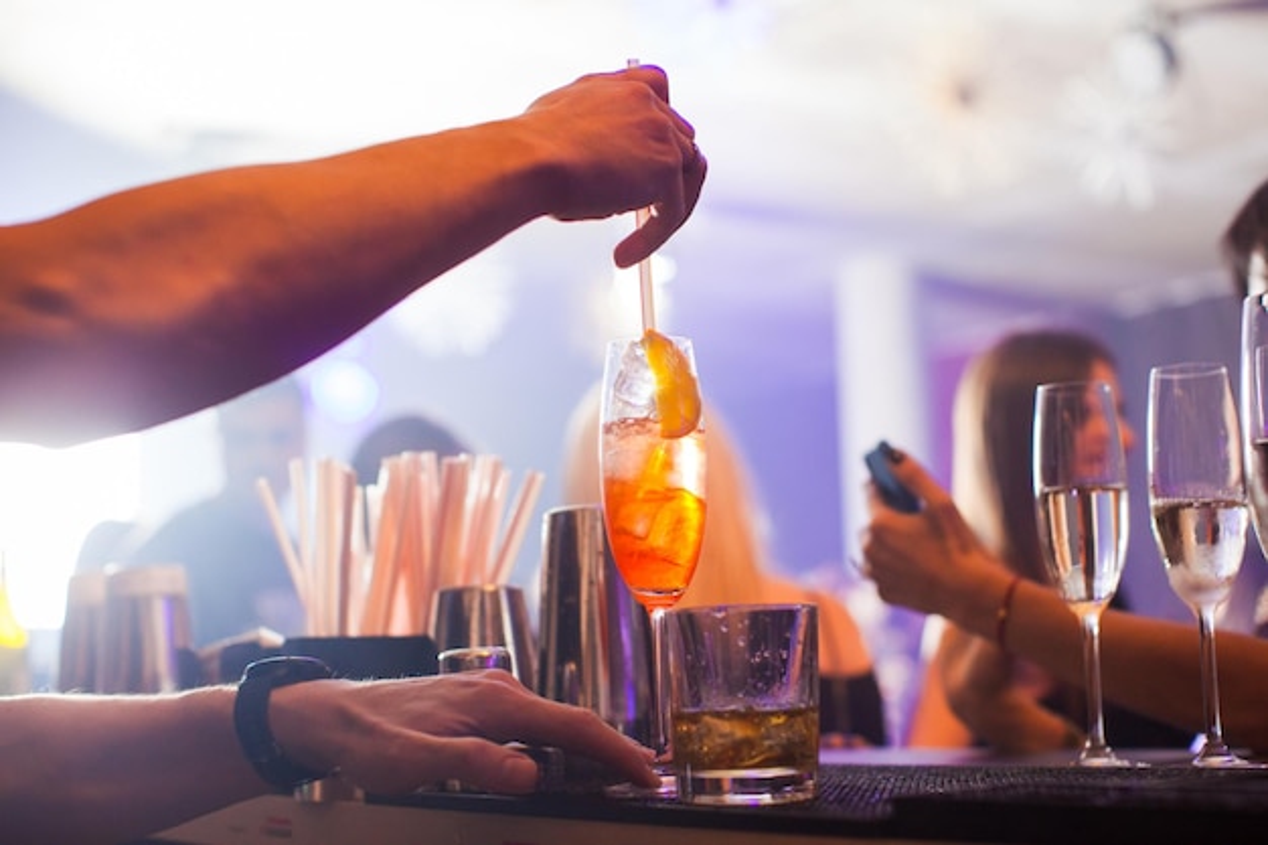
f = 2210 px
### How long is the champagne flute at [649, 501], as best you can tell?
22.6cm

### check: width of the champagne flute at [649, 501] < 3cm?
No

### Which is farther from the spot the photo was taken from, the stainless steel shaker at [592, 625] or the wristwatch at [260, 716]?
The stainless steel shaker

